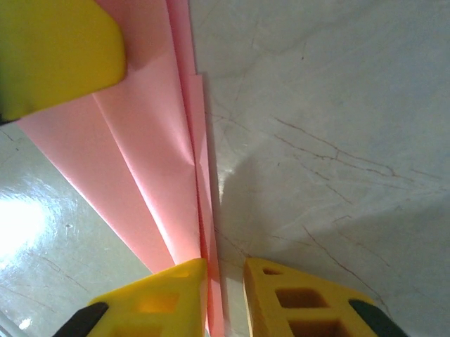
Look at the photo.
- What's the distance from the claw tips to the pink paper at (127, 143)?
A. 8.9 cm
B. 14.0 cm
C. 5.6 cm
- C.
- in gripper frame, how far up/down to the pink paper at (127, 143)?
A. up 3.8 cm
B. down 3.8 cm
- A.
